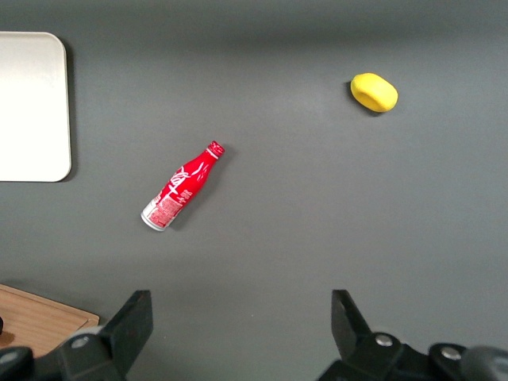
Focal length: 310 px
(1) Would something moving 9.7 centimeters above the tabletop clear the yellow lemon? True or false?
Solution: true
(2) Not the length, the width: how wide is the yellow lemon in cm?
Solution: 5.2
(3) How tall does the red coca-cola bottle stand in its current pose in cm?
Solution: 6.5
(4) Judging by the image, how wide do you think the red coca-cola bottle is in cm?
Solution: 4.8
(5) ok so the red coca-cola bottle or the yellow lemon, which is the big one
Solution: red coca-cola bottle
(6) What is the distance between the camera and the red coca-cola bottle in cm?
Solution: 51.4
